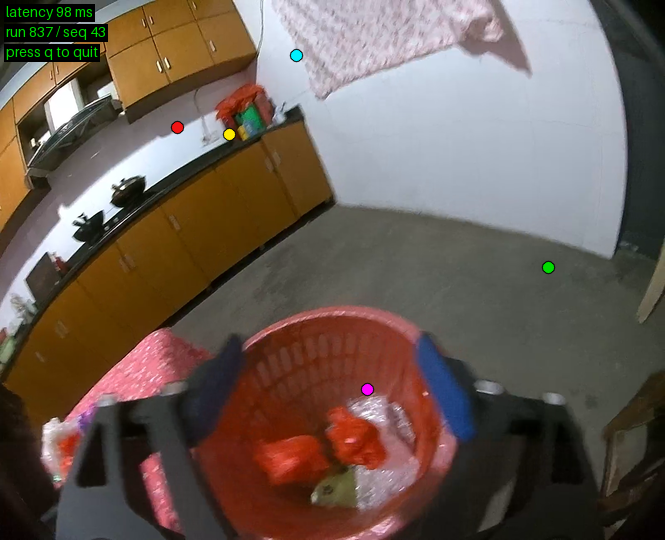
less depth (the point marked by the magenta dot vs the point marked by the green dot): point marked by the magenta dot
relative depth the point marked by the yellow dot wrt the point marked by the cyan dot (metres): 0.55
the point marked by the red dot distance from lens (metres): 1.55
